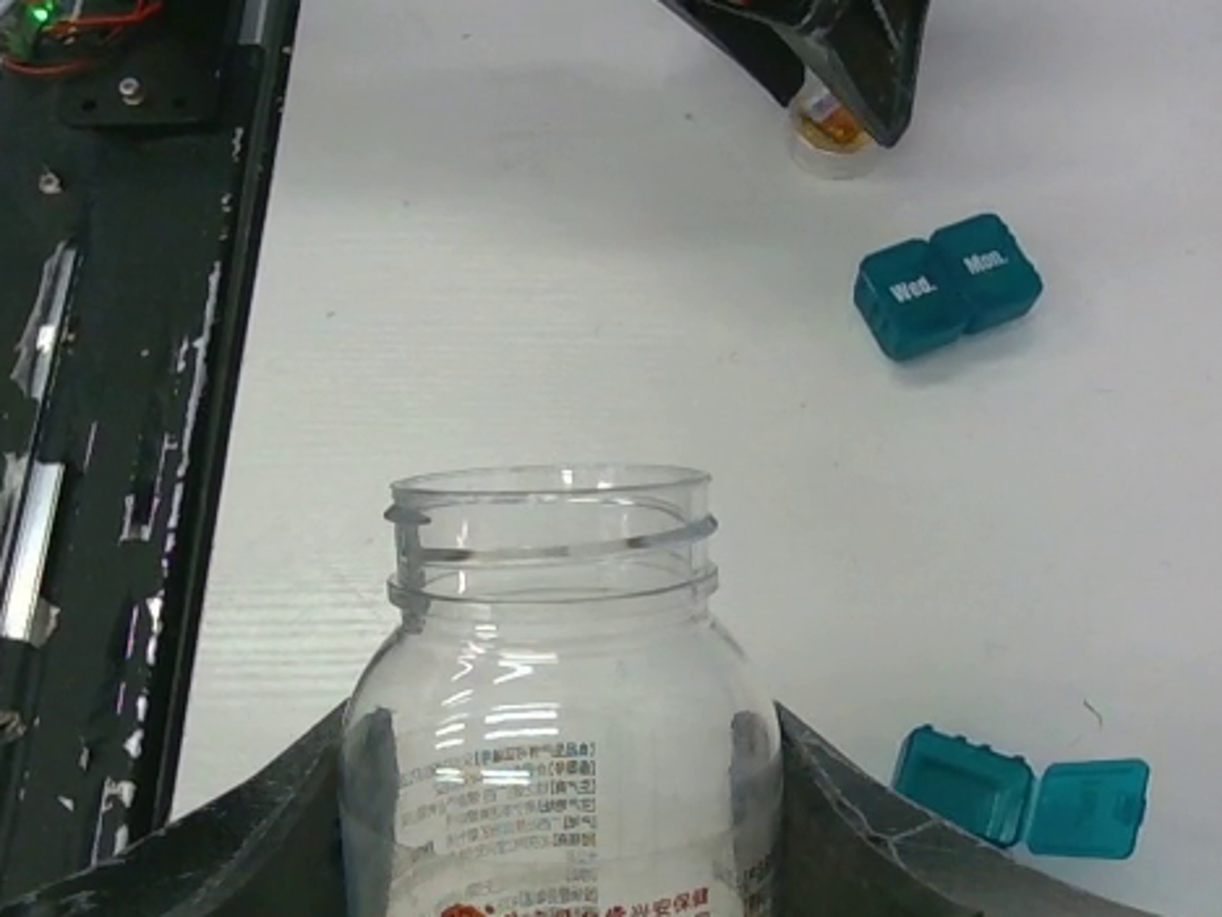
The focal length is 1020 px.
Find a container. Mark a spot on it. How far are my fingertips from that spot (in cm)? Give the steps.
Where the fingertips would meet: pixel (569, 717), depth: about 14.9 cm
Container: pixel (562, 766), depth: about 9.6 cm
Forward = object depth - fingertip depth = 9.6 - 14.9 = -5.3 cm
Right of the fingertips: about 0.0 cm
Down from the fingertips: about -0.1 cm
Total distance = sqrt(forward^2 + right^2 + down^2) = sqrt((-5.3)^2 + 0.0^2 + (-0.1)^2) = 5.3 cm
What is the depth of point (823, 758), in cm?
11.6
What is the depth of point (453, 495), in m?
0.095
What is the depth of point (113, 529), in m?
0.372
